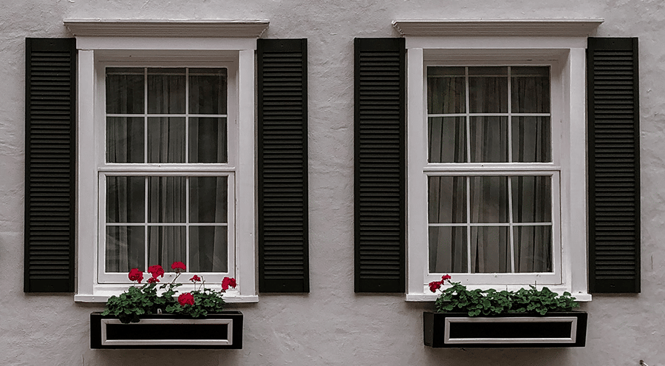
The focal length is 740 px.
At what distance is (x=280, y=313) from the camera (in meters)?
5.01

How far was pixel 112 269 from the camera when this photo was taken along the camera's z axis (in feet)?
16.9

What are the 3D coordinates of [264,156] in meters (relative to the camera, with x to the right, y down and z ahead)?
(-0.46, -0.18, 4.99)

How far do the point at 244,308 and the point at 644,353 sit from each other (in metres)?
2.75

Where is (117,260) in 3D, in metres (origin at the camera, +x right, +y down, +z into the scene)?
(-1.49, 0.54, 5.15)

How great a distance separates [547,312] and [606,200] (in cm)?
88

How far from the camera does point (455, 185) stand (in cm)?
521

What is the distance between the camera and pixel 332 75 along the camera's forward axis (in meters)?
5.07

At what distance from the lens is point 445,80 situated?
523cm

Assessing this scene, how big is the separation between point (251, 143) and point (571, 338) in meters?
2.45

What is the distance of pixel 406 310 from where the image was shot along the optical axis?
5027 mm

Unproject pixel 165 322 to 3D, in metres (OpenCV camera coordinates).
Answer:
(-1.06, 0.88, 4.72)

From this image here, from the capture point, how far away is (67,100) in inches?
196

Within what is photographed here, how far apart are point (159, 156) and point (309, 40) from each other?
4.32ft

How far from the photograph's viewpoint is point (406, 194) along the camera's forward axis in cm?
505

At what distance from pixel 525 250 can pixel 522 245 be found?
4cm

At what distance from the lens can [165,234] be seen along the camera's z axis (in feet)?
17.0

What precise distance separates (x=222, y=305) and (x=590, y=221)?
2.53 meters
